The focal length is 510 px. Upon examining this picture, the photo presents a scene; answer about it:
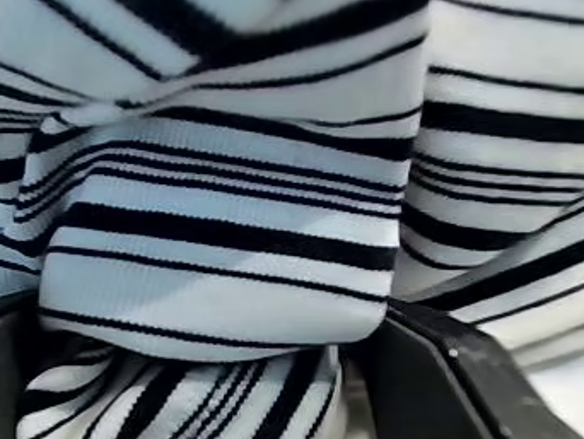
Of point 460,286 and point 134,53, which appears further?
point 460,286

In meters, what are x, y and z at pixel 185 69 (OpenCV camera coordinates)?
(-0.014, -0.019, 0.067)

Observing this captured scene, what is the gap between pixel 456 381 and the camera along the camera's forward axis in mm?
67

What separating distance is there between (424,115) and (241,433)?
60 millimetres

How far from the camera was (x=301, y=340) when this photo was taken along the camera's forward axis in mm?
87

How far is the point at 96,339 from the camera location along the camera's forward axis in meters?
0.082

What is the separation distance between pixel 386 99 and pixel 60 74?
0.144 ft

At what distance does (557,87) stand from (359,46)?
36 millimetres

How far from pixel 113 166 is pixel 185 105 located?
16 millimetres

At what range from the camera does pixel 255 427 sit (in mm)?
82

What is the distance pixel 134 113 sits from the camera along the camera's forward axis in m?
0.076

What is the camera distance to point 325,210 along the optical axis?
0.083 metres

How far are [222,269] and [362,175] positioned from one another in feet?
0.086

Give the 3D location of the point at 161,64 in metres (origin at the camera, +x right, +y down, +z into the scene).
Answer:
(-0.016, -0.019, 0.065)

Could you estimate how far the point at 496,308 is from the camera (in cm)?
9.8

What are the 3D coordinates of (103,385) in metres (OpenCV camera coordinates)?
(-0.032, 0.028, 0.082)

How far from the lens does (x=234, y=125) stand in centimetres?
8.0

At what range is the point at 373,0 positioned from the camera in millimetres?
68

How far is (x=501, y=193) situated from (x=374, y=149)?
2.7cm
